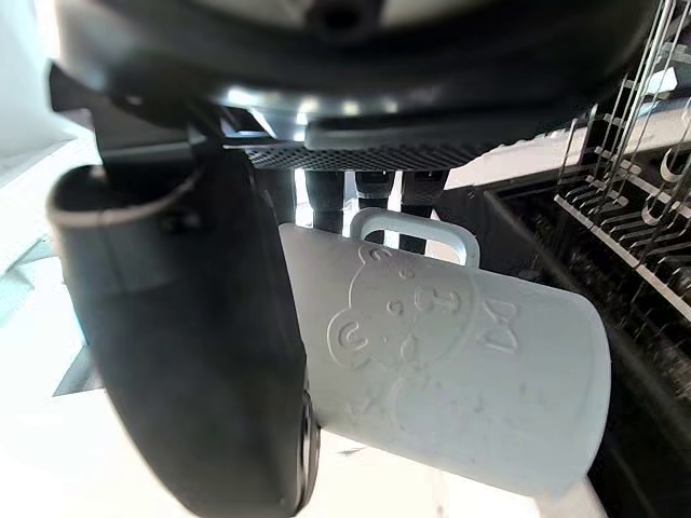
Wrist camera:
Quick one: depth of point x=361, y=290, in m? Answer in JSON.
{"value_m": 0.095}
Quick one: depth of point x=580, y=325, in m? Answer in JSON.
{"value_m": 0.083}
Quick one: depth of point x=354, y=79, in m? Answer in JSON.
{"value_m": 0.045}
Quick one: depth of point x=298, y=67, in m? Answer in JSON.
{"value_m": 0.043}
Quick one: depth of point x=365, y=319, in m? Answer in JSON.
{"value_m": 0.089}
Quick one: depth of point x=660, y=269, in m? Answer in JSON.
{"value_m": 0.368}
